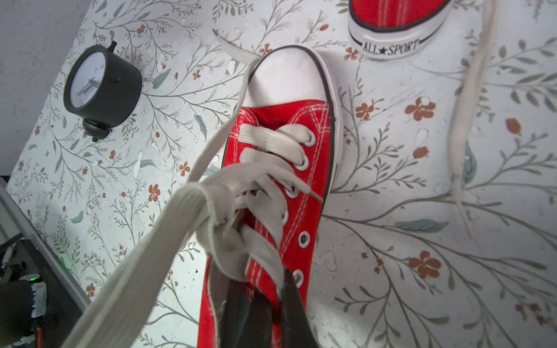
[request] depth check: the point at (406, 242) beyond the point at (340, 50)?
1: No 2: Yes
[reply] 1
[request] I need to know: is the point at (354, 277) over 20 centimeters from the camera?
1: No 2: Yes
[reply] 1
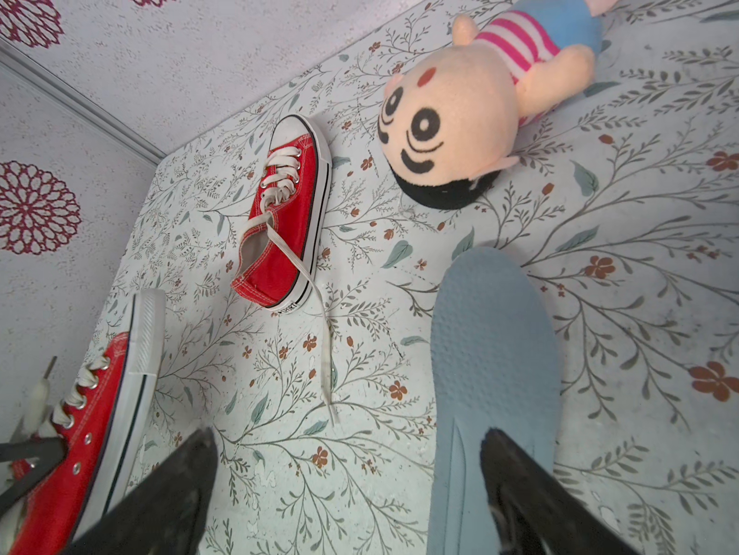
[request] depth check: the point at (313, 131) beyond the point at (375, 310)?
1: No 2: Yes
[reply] 2
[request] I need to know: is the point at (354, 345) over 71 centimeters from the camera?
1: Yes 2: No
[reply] 2
